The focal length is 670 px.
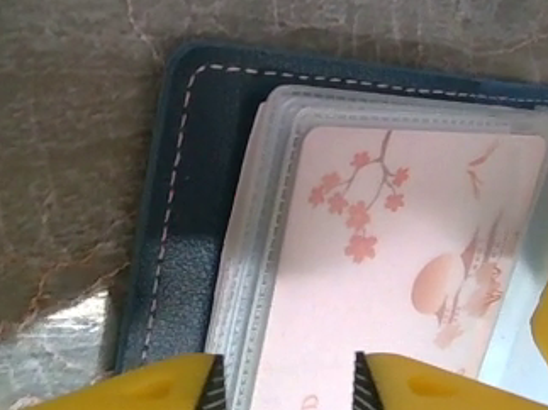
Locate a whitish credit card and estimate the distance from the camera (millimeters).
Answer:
(416, 221), 120 millimeters

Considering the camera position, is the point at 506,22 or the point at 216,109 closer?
the point at 216,109

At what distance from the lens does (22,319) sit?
0.330 feet

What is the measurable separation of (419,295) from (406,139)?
3.3cm

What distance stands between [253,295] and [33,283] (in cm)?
3.4

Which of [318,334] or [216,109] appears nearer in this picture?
[216,109]

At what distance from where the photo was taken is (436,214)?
12.1cm

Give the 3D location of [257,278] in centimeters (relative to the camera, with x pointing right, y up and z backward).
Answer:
(-0.3, -1.2, -11.0)

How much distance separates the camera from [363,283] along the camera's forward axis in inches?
4.72

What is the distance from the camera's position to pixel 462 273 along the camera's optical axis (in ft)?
0.43

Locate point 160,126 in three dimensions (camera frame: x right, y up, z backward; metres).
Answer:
(-0.017, 0.012, -0.097)

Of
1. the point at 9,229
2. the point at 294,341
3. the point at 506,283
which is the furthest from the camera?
the point at 506,283

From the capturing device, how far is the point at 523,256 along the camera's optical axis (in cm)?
13.9

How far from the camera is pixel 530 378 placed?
0.15m

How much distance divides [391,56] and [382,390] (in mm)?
58

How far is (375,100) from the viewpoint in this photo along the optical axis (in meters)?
0.11

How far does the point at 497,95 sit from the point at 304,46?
4.3 cm

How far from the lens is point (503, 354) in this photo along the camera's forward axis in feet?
0.49
